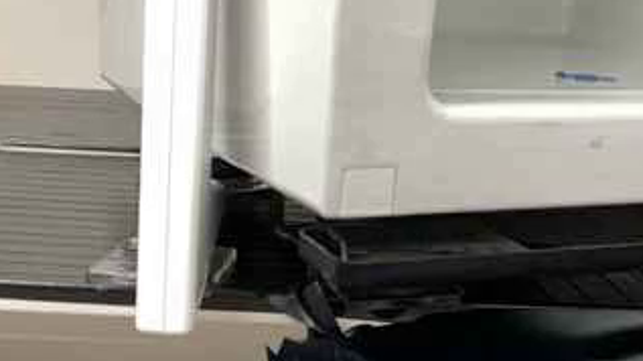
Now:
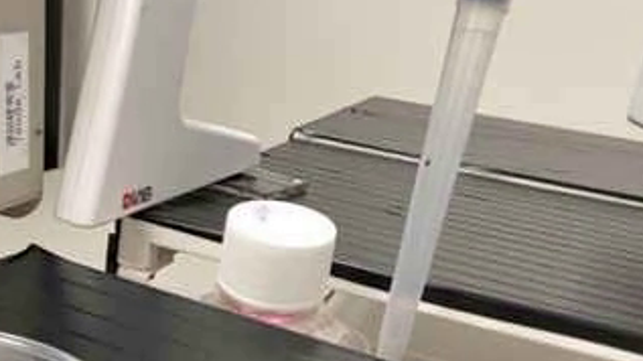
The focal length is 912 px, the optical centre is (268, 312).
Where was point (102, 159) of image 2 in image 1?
out of view
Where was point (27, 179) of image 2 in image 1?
out of view
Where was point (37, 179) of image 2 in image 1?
out of view
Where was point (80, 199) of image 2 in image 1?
out of view
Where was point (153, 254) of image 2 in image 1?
out of view
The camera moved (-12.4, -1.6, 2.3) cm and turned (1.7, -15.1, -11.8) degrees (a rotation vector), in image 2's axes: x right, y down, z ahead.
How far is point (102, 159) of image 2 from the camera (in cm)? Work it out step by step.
Match in image 1: out of view, so can't triangulate
Depth by eye ~ 32.4 cm
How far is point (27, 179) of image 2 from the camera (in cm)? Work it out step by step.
Match in image 1: out of view, so can't triangulate
Depth by eye ~ 33.0 cm
